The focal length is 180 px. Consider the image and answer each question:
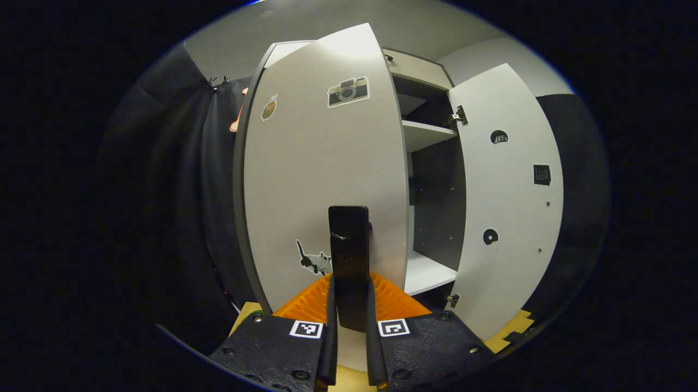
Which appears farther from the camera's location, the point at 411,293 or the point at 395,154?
the point at 411,293

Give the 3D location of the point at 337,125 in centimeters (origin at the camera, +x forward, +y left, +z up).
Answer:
(18.6, 1.4, 9.6)

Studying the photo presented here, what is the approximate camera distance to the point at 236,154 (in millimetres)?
241

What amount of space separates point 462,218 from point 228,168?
0.844 m

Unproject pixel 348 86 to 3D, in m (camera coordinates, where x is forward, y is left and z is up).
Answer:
(0.178, 0.002, 0.160)

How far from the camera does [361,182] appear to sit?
17.6 cm

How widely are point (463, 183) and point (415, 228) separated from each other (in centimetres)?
29.7

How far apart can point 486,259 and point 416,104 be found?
0.585m

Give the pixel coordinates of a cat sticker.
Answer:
[314,261]

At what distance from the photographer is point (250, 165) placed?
241 mm

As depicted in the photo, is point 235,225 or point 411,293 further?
point 235,225

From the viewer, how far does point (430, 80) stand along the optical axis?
0.340m

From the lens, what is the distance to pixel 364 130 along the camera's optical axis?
0.173m

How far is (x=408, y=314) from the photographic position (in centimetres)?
7.9

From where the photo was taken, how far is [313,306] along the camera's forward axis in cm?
9.2

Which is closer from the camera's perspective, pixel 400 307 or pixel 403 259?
pixel 400 307

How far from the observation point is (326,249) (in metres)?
0.189

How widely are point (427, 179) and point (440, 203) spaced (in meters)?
0.110
